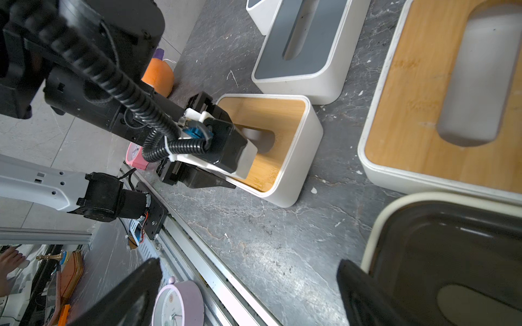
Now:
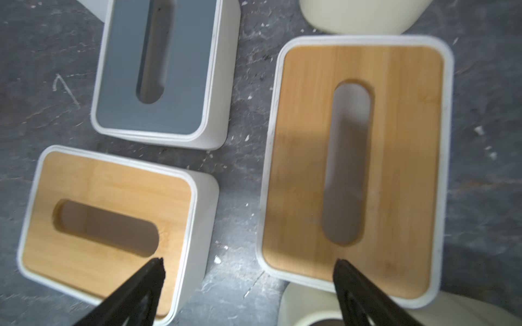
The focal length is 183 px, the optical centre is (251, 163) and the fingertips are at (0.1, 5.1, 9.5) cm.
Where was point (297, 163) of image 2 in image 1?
[414, 79]
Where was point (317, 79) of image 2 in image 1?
[449, 8]
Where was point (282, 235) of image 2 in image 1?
[388, 138]
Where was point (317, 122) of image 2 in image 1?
[444, 41]
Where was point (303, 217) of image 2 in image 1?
[415, 122]
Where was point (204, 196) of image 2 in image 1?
[312, 126]
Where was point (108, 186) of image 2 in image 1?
[249, 112]
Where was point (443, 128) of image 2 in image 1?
out of view
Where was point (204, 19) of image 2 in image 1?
out of view
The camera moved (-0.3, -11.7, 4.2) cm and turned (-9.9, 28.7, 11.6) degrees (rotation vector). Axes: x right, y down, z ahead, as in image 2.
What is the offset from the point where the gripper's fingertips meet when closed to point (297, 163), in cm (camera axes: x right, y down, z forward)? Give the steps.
Same point in image 1: (414, 79)
Lens distortion: small
Corrected for the turn = (414, 79) rotated by (9.9, -28.7, -11.6) degrees = (283, 44)
Parallax in y = 44 − 163 = -119 px
Pixels from centre = 44 − 163 = -119 px
Depth = (focal length × move down − pixels from centre × move ahead) / parallax = (183 × (-11.7) − (-119) × 4.2) / (-119) = (-2141.1 − (-499.8)) / (-119) = -1641.3 / (-119) = 13.8 cm
Right of the camera = (x − centre x) × depth / focal length = (297 − 251) × 13.8 / 183 = 3.5 cm
Down from the camera = (y − centre y) × depth / focal length = (163 − 163) × 13.8 / 183 = 0.0 cm
Offset = (right, down, depth) − fingertips = (3.5, 0.0, 13.8) − (0.1, 5.1, 9.5) = (3.4, -5.1, 4.3) cm
Would closing now pinch that exact spot? no
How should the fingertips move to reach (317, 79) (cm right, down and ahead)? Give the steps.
Same point in image 1: (449, 8)
Lens distortion: small, but non-square pixels can throw off triangulation
Depth ≈ 14.9 cm
Right of the camera ≈ 5.4 cm
Down from the camera ≈ -6.4 cm
Offset = (right, down, depth) − fingertips = (5.4, -6.4, 14.9) − (0.1, 5.1, 9.5) = (5.3, -11.5, 5.4) cm
Would closing now pinch that exact spot? no
